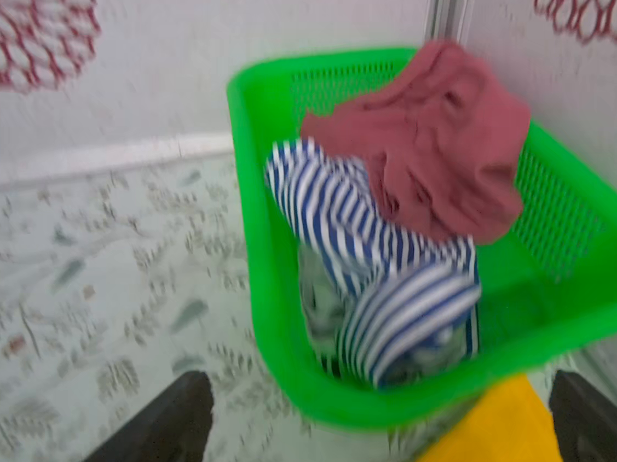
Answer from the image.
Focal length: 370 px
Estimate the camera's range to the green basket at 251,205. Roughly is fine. Maybe 0.26 metres.
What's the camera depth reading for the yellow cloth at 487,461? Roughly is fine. Around 0.22 metres.
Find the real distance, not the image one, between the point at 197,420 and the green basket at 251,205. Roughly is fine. 0.17 metres
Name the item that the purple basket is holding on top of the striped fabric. The basket is green, not purple; it holds a reddish cloth.
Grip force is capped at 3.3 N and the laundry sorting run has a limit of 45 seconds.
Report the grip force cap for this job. 3.3 N
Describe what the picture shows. A bright green plastic basket holding a reddish cloth and striped fabric sits on a floral-patterned surface, with a yellow item beside it and dark gripper tips at the bottom edge.
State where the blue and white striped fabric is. The striped fabric is inside the green basket, next to the reddish cloth.
